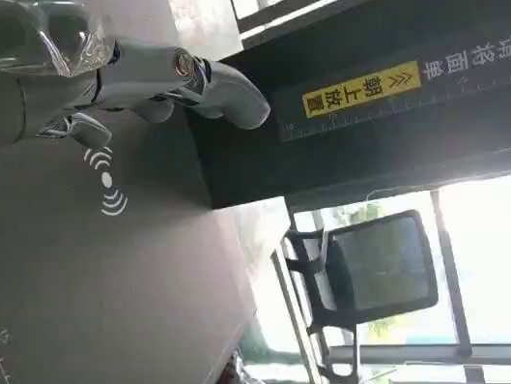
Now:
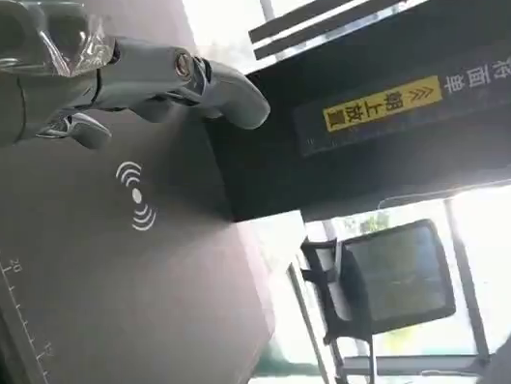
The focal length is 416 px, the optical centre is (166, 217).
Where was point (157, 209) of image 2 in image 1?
[130, 194]
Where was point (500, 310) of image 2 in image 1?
[483, 302]
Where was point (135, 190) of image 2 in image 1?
[105, 173]
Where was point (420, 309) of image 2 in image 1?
[404, 298]
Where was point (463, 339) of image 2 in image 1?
[446, 328]
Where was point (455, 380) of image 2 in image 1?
[436, 369]
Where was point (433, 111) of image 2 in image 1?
[412, 97]
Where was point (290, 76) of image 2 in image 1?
[269, 61]
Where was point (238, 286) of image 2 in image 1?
[215, 274]
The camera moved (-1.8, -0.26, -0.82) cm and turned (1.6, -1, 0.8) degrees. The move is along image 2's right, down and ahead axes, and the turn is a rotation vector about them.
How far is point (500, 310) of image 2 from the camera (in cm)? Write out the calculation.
Same point in image 1: (483, 302)
Lens distortion: too large to triangulate
Estimated depth ≈ 188.6 cm
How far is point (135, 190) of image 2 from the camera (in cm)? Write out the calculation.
Same point in image 1: (105, 173)
Lens distortion: small
With the camera's turn undone = (105, 173) rotated by (-1.6, 1, -0.8) degrees = (112, 186)
Parallax in x = 112 - 135 = -23 px
Pixels from centre = 112 - 166 = -54 px
Depth = (focal length · move right - pixels from centre · move ahead) / parallax = (416 · (-1.8) - (-54) · (-0.82)) / (-23) = (-748.8 - 44.28) / (-23) = -793.08 / (-23) = 34.5 cm
